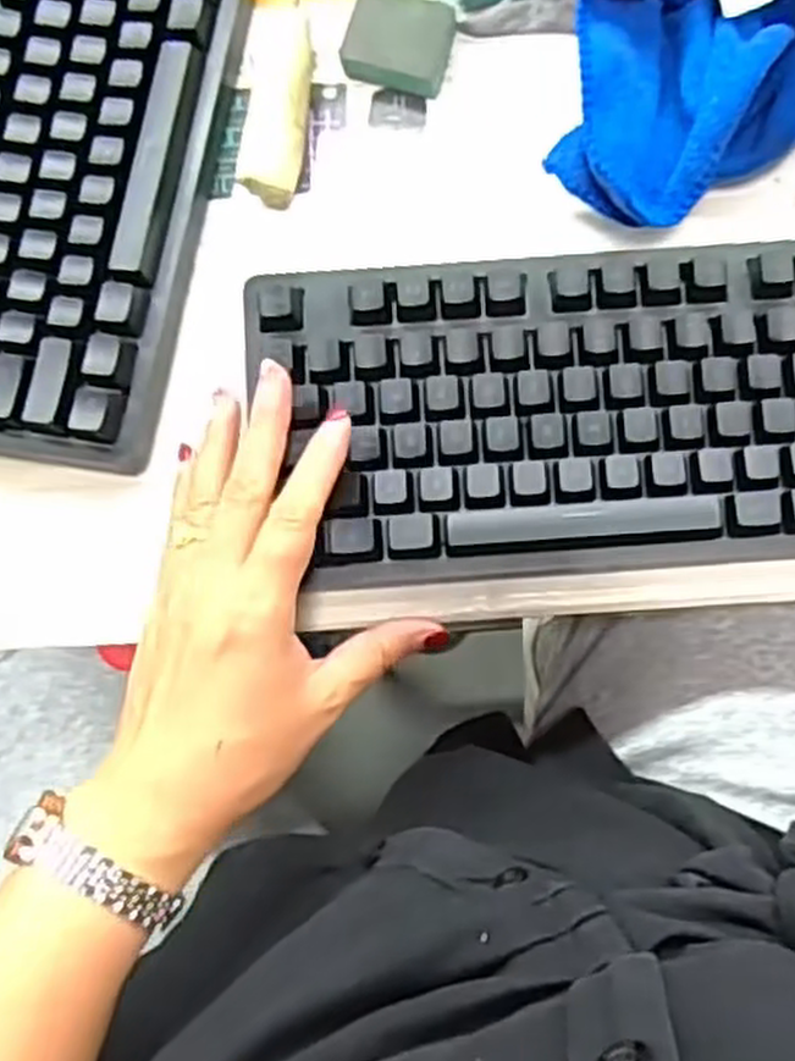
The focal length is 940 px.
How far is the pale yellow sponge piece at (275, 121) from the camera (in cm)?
43.5
